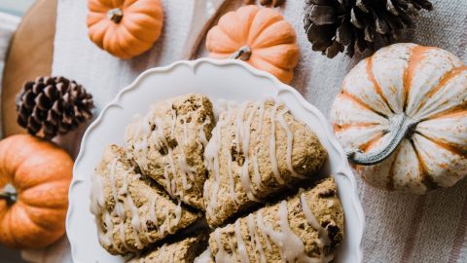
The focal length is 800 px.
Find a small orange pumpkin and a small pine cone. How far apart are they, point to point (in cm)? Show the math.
Small orange pumpkin: pixel (256, 40), depth ≈ 69.0 cm
Small pine cone: pixel (53, 106), depth ≈ 75.3 cm
Offset across the image ≈ 19.6 cm
Depth offset = 75.3 − 69.0 = 6.3 cm
Distance = √(offset across the image² + depth offset²) = √(19.6² + 6.3²) = 20.6 cm
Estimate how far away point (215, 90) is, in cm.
65.4
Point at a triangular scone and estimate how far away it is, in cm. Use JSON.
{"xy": [256, 157], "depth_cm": 59.6}
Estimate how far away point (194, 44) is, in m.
0.742
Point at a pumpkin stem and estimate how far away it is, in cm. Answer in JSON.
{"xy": [394, 141], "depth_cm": 58.7}
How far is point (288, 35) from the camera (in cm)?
68.8
